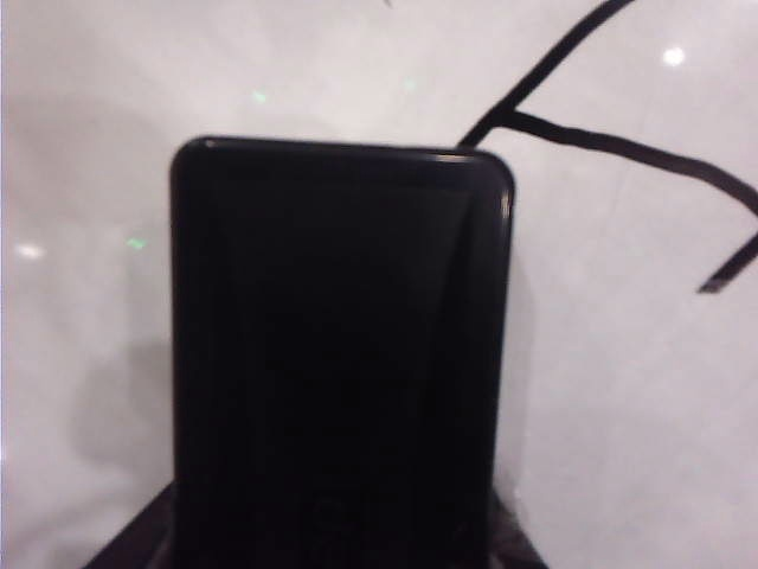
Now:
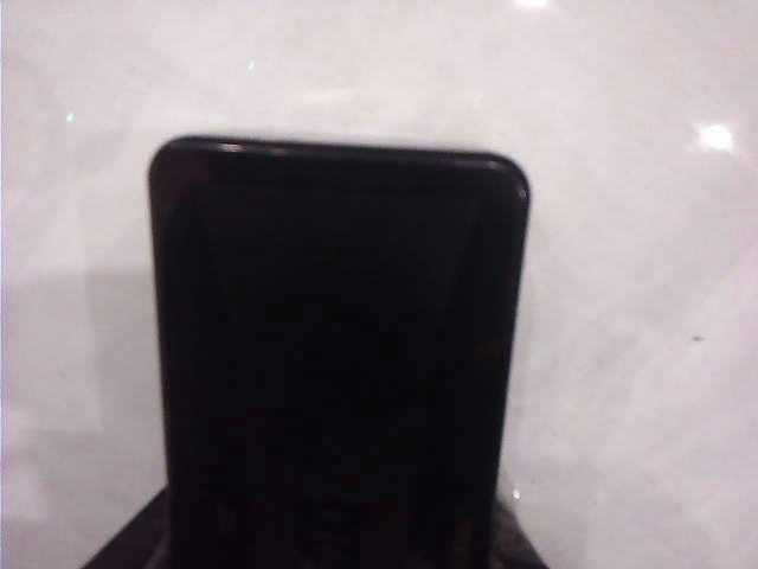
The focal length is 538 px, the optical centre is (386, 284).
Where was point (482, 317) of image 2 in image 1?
moved
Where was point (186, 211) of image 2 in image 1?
moved
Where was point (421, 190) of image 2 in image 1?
moved
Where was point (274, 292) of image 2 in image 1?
moved
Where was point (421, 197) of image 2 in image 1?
moved
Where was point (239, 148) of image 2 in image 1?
moved
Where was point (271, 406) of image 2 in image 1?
moved
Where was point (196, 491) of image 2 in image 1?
on the gripper
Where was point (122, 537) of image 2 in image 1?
on the gripper
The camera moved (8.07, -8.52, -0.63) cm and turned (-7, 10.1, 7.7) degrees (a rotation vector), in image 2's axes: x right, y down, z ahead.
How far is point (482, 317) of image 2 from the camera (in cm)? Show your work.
Same point in image 1: it moved, so can't triangulate
Depth by eye ~ 8.0 cm
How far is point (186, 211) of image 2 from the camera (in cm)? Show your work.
Same point in image 1: it moved, so can't triangulate
Depth by eye ~ 7.6 cm
